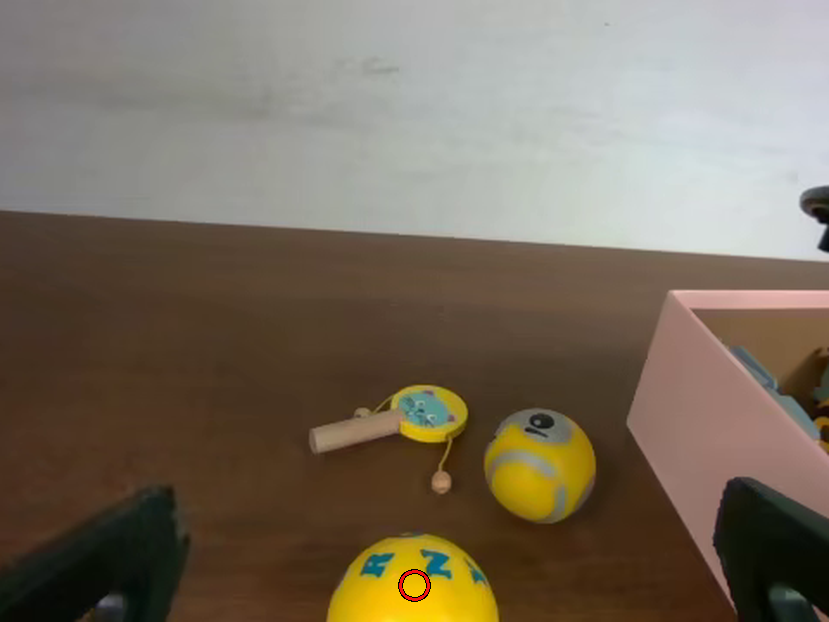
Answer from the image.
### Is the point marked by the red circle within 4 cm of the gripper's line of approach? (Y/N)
N

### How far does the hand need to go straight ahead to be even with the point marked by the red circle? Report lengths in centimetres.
Approx. 6.3 cm.

